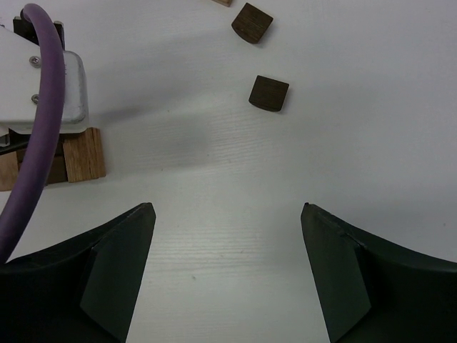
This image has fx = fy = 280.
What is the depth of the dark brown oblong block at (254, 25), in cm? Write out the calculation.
Physical size ≈ 3.5 cm
Edges: (237, 15), (264, 32)
Size in the image = √((264 - 237)² + (32 - 15)²) = 32 px
Depth = focal length · physical size / size in the image = 280 · 3.5 / 32 = 30.6 cm
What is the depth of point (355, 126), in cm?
29.5
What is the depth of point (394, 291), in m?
0.07
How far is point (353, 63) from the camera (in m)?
0.30
